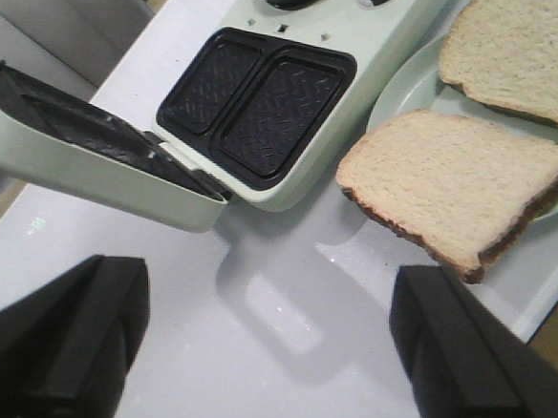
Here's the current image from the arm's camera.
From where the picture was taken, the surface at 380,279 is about 35 cm away.
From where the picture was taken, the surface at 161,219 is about 31 cm away.
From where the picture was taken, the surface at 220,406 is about 38 cm away.
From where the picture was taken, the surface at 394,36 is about 37 cm away.
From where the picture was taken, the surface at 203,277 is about 46 cm away.
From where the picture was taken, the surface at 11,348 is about 7 cm away.
